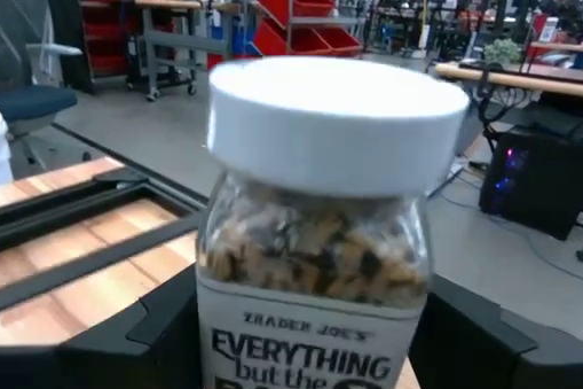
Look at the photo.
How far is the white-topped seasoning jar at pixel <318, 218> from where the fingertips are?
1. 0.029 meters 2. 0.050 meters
2.
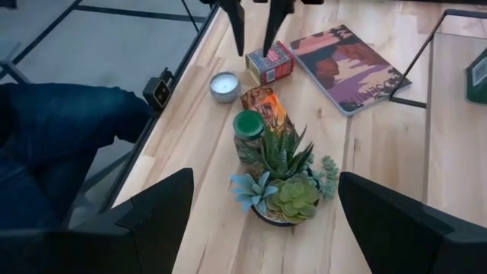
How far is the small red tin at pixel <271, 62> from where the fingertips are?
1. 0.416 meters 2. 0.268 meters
1.
